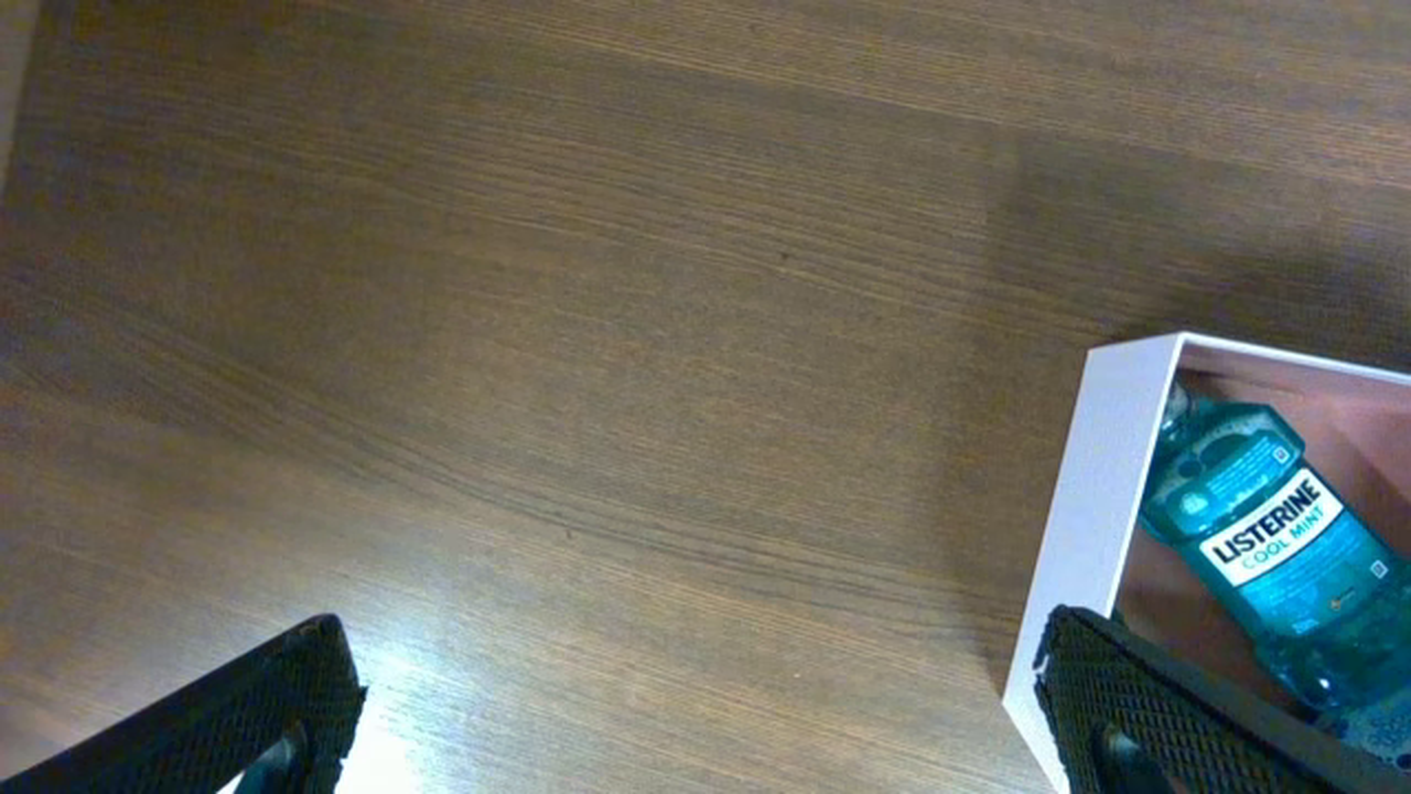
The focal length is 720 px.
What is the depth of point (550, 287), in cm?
41.2
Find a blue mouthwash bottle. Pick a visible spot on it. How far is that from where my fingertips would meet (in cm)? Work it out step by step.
Where the fingertips would meet: at (701, 652), depth ≈ 9.5 cm
Blue mouthwash bottle: at (1246, 510), depth ≈ 31.9 cm
Forward = object depth - fingertip depth = 31.9 - 9.5 = 22.4 cm
Right of the fingertips ≈ 24.3 cm
Down from the fingertips ≈ 1.7 cm
Distance = sqrt(forward^2 + right^2 + down^2) = sqrt(22.4^2 + 24.3^2 + 1.7^2) = 33.1 cm
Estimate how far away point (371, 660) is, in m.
0.425
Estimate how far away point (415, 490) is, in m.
0.422
